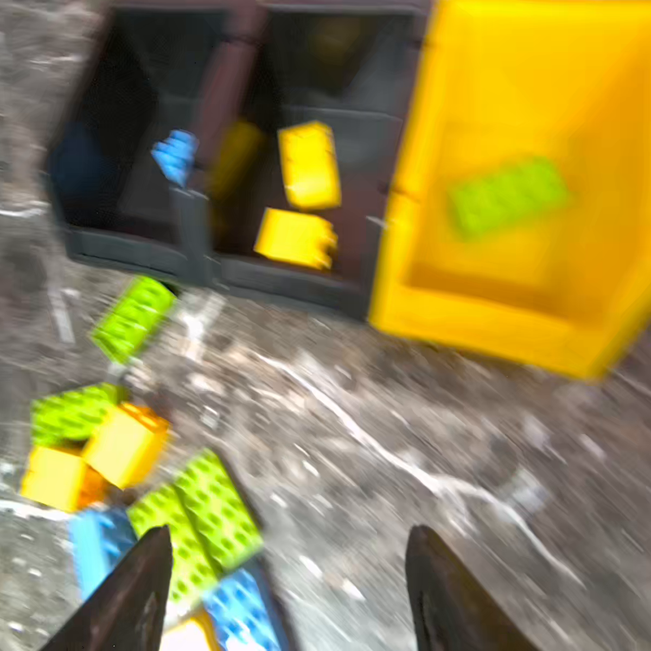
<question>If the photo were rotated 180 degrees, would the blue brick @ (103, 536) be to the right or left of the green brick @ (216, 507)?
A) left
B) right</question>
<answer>B) right</answer>
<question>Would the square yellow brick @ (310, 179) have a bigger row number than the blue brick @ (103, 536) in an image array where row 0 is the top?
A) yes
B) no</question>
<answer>B) no</answer>
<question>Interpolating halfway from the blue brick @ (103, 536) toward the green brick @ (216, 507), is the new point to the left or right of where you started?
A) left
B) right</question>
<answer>B) right</answer>
